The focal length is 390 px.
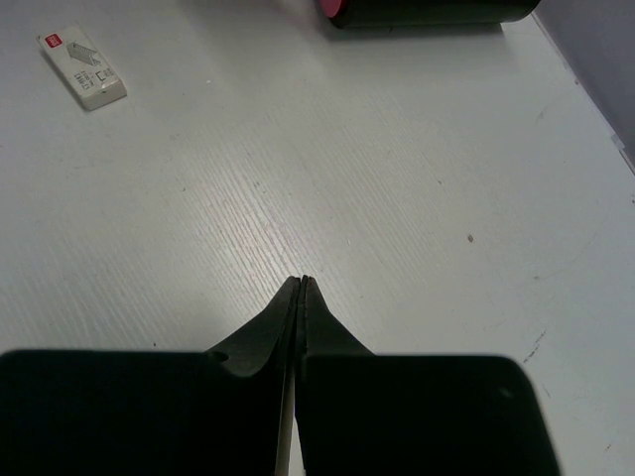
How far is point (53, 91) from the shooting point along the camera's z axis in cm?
27.1

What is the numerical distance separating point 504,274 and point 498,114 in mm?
155

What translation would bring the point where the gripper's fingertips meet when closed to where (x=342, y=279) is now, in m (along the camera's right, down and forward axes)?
(0.025, 0.010, 0.149)

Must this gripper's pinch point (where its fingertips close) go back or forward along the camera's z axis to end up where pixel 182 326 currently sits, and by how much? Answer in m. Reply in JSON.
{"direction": "forward", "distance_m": 0.113}

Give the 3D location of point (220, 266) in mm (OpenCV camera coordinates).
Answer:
(-69, 16, 277)

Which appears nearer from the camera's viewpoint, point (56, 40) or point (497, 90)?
point (56, 40)

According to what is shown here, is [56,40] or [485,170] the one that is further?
[485,170]

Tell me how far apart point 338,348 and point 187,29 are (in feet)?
1.034

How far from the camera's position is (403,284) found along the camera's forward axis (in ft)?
1.017

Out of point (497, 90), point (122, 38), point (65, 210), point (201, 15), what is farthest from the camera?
point (497, 90)

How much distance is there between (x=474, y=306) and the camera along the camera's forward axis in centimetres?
32.2

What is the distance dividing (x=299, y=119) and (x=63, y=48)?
0.171 m

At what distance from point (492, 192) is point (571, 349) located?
0.155m

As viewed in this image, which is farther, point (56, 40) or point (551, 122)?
point (551, 122)

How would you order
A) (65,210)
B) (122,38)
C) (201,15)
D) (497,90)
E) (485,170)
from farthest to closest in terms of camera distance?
(497,90)
(485,170)
(201,15)
(122,38)
(65,210)

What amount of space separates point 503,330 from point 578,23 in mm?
333

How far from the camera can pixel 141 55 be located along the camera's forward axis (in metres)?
0.293

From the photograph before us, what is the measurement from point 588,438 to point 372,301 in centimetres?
22.4

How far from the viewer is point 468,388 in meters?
0.032

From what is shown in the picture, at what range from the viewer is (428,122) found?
347 millimetres

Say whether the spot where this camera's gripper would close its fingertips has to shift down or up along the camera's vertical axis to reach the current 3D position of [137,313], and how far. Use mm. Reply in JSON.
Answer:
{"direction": "down", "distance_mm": 30}

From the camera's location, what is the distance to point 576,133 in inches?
15.45

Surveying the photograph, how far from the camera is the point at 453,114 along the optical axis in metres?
0.357

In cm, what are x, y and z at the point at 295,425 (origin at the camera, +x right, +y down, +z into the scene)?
(-0.3, 2.6, 5.6)

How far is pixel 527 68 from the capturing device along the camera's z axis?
39.2 centimetres

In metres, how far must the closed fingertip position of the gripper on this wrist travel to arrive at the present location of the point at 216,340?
0.142

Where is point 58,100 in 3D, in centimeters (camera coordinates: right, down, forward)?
(-18.3, -10.1, 27.1)
